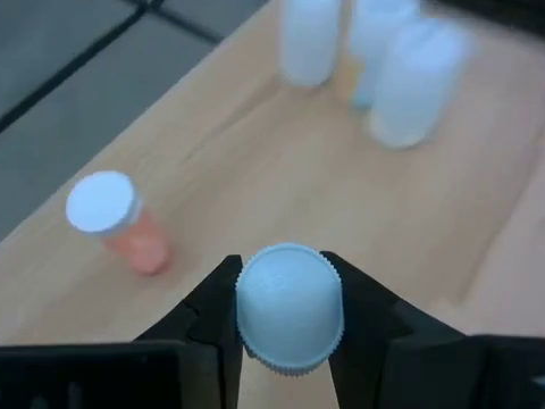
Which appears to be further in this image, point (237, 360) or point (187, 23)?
point (187, 23)

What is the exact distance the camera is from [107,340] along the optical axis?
16.7 centimetres

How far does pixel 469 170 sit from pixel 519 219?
0.627 feet

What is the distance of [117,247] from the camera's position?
145 mm

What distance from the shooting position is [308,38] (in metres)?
0.213

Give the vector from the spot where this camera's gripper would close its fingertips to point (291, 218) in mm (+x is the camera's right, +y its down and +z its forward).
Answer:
(9, -13, 88)

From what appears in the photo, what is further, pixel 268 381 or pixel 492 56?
pixel 492 56

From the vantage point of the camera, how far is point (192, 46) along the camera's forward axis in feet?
5.472

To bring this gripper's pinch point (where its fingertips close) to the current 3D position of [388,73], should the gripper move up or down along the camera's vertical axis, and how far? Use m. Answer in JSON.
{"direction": "up", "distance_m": 0.085}

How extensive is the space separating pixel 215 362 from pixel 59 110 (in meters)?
1.744

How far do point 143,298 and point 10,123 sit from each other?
67.02 inches

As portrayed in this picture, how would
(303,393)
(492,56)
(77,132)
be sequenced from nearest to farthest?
1. (303,393)
2. (492,56)
3. (77,132)

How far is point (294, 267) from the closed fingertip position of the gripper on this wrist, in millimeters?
27

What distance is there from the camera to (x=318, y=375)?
16.1cm

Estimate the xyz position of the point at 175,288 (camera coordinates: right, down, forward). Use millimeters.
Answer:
(-49, 42, 179)

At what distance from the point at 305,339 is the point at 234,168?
147mm

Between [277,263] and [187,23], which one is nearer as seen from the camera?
[277,263]

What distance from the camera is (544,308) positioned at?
12.55 inches

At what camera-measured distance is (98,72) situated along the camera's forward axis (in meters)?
1.602

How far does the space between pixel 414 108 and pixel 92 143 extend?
4.758ft

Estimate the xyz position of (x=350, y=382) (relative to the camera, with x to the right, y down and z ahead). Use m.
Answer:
(0.016, 0.037, 0.077)

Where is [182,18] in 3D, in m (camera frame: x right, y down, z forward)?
(-0.441, -0.902, 1.756)

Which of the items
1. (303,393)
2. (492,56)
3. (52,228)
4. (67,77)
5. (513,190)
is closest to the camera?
(303,393)

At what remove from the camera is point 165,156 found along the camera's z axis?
0.217m

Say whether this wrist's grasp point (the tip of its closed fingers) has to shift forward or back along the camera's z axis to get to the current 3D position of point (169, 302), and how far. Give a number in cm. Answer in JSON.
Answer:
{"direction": "forward", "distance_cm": 6.6}

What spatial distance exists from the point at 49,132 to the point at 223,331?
1676 mm

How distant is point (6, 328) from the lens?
16.9 cm
